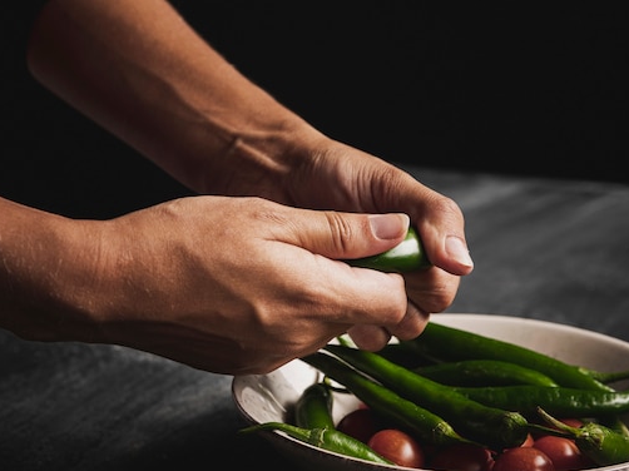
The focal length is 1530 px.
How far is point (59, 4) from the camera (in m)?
0.90
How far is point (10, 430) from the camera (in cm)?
78.7
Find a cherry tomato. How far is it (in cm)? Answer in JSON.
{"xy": [523, 461], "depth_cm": 66.3}
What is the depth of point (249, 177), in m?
0.85
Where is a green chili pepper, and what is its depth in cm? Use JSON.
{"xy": [496, 350], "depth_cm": 76.6}
